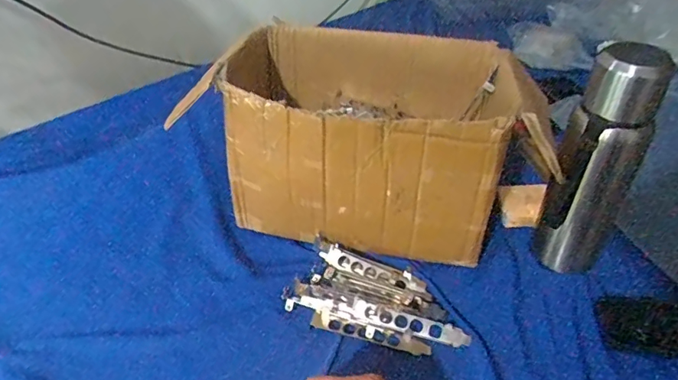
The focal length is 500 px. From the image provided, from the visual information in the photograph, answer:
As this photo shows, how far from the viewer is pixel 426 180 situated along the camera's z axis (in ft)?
1.644

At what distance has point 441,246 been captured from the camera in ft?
1.818

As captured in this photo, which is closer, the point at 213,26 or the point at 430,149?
the point at 430,149

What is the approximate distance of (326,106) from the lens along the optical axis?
2.222 ft

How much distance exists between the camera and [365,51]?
63.9 centimetres

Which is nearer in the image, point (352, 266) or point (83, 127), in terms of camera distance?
point (352, 266)

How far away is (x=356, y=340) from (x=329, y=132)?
0.206 m

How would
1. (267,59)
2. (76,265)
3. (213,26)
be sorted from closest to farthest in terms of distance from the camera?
(76,265)
(267,59)
(213,26)

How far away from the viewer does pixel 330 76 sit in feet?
2.170

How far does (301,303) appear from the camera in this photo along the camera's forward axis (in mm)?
536

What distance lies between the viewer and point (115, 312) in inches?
20.65

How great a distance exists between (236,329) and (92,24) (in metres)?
0.863

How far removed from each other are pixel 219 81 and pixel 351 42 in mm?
206

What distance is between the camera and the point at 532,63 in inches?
36.63

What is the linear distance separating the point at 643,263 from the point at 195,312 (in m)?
0.502

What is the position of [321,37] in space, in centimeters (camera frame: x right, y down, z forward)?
(-2.2, -19.4, 63.7)

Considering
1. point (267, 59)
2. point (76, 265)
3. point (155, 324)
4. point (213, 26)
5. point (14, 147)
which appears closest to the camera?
point (155, 324)

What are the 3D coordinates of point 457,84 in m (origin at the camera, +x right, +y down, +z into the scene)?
(0.148, -0.131, 0.624)

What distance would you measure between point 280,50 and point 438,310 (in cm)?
37.6

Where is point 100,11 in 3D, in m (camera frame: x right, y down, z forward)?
(-0.512, -0.383, 1.069)

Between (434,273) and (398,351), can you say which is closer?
(398,351)

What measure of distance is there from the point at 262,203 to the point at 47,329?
25.2 centimetres

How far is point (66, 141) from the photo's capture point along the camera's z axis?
756 millimetres
